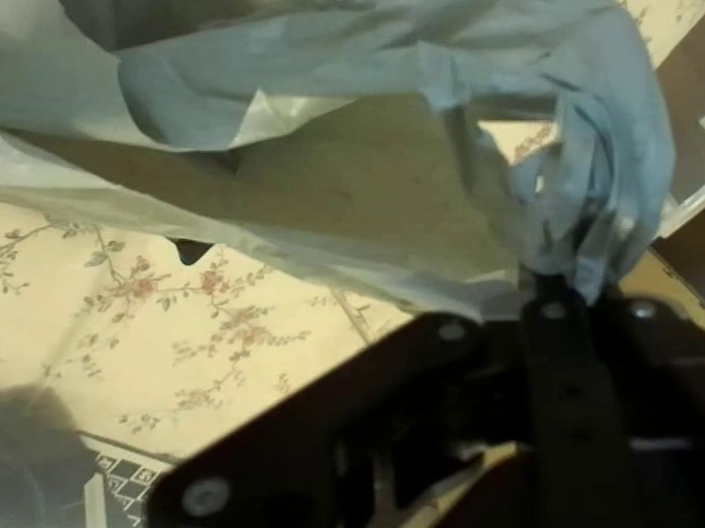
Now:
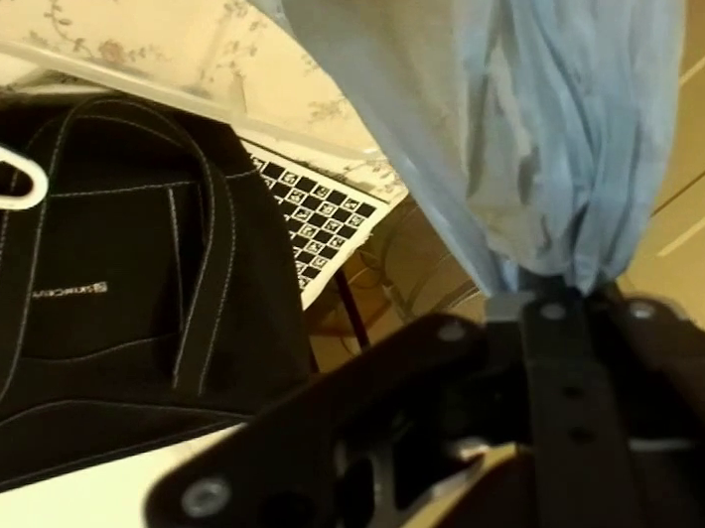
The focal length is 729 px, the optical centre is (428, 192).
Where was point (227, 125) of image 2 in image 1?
[71, 424]
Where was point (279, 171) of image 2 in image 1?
[133, 468]
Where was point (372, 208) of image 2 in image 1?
hidden
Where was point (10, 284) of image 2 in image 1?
out of view
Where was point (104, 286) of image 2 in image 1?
out of view
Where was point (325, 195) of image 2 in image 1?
hidden
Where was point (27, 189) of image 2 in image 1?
out of view
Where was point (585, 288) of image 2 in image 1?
on the gripper
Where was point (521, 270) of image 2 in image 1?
on the gripper
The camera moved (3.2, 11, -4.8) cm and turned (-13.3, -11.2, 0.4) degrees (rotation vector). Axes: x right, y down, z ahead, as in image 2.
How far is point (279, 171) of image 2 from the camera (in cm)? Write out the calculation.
In image 1: (133, 468)
Lens distortion: small
Without the rotation = (133, 468) rotated by (13.3, 11.2, -0.4) degrees = (301, 279)
Shift in y = 279 - 171 = 108 px
Pixels from centre = 279 - 192 = 87 px
Depth = (focal length * move down - pixels from centre * move ahead) / shift = (729 * 11 - 87 * (-4.8)) / 108 = (8019 - (-417.6)) / 108 = 8436.6 / 108 = 78.1 cm
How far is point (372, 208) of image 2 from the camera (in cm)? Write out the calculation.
In image 1: hidden, so can't triangulate
Estimated depth ≈ 85.2 cm
